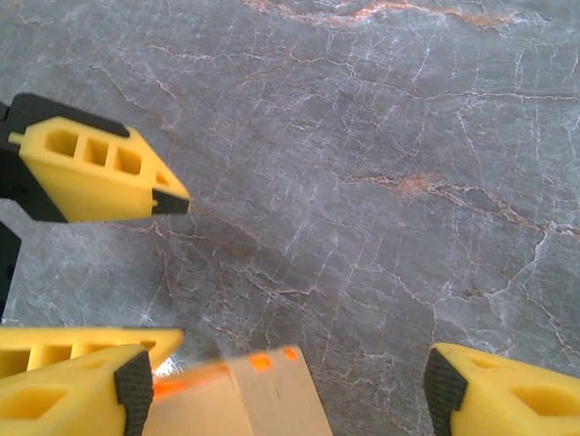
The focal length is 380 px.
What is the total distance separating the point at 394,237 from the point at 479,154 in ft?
0.19

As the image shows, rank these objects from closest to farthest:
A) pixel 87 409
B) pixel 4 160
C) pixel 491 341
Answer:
pixel 87 409, pixel 4 160, pixel 491 341

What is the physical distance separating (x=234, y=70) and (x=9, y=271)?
0.17 m

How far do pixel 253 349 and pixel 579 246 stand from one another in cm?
15.8

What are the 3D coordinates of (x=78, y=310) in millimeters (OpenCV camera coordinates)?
(-130, 57, 232)

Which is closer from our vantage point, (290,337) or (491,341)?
(491,341)

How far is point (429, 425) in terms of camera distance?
165mm

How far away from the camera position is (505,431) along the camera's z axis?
61 mm

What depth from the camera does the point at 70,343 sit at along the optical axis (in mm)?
114

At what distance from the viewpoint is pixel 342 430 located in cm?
17.4

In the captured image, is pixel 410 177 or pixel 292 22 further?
pixel 292 22

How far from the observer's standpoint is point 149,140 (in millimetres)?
250

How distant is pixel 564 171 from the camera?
17.6cm

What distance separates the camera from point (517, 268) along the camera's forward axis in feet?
0.56

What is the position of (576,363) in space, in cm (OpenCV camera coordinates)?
(11.7, 6.0, 15.6)

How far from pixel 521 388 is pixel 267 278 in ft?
0.47

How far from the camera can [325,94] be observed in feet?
0.73
